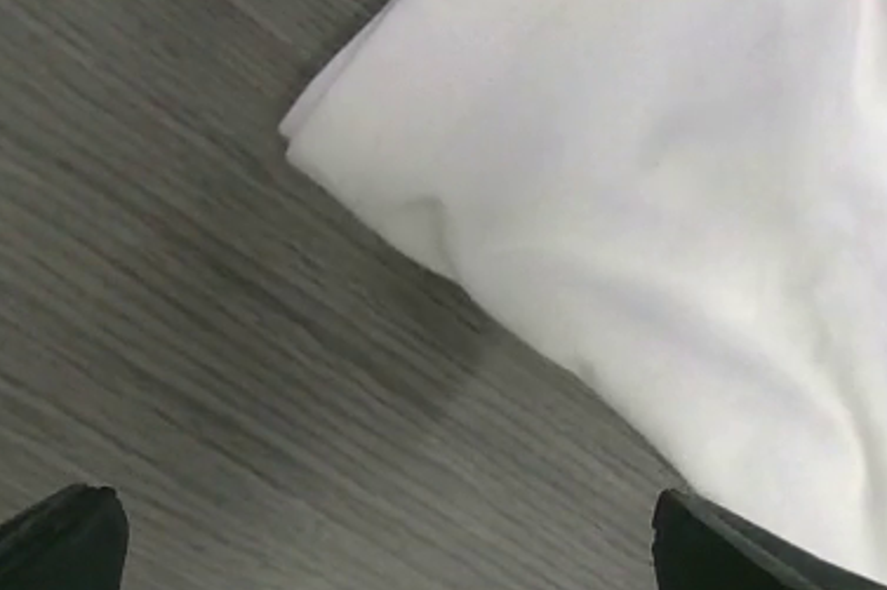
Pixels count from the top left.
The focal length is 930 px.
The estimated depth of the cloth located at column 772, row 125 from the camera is 0.191 meters.
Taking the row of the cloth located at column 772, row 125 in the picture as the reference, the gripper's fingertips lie below it.
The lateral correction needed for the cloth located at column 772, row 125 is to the right.
